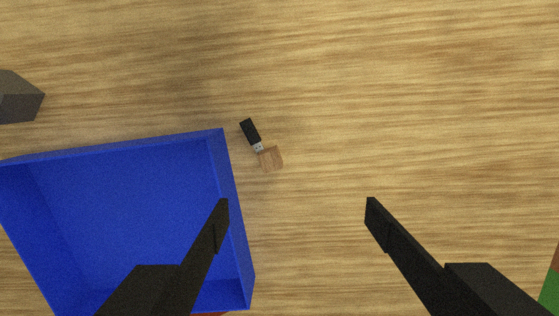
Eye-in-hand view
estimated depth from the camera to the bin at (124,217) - 340 millimeters
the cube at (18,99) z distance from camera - 264 millimeters
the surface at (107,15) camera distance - 259 millimeters
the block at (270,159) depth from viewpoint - 278 millimeters
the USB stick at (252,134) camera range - 285 millimeters
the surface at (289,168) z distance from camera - 308 millimeters
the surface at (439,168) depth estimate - 299 millimeters
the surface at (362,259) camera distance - 348 millimeters
